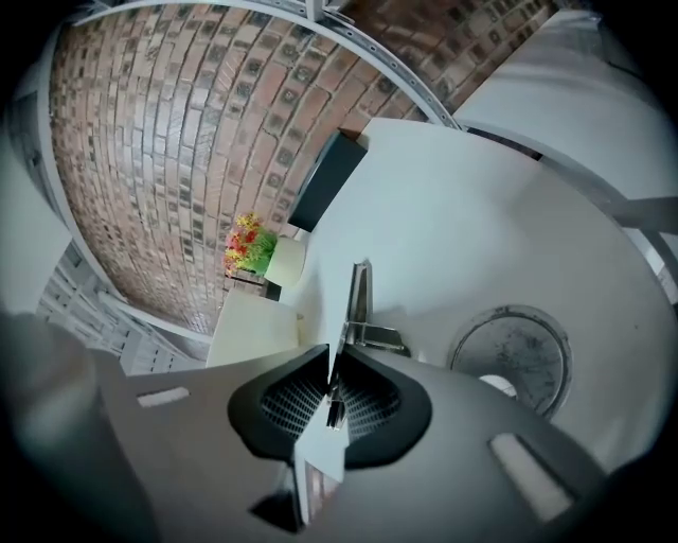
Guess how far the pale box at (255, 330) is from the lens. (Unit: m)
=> around 0.198 meters
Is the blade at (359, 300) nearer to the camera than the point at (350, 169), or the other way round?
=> the blade at (359, 300)
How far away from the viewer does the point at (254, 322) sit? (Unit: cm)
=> around 20.4 centimeters
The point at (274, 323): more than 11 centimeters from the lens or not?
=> yes
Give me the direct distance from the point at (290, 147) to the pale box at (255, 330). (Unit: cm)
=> around 44.2 centimeters
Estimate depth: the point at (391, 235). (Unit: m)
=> around 0.148 meters
